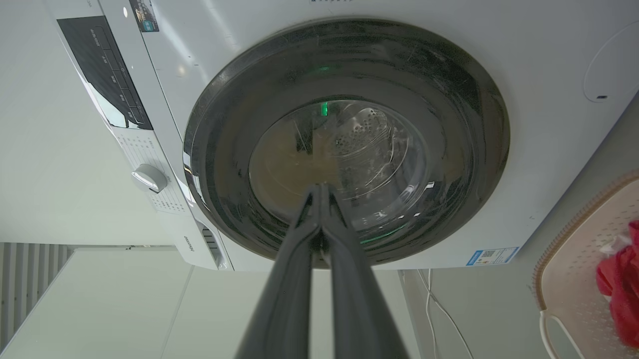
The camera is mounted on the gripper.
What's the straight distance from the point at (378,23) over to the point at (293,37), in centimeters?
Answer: About 9.1 cm
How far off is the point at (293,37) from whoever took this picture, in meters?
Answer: About 0.262 m
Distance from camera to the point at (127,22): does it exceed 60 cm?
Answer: No
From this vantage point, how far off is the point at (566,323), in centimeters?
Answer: About 38.6 cm
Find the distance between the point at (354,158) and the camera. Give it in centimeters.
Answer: About 46.3 cm
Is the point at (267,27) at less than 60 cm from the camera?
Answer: Yes
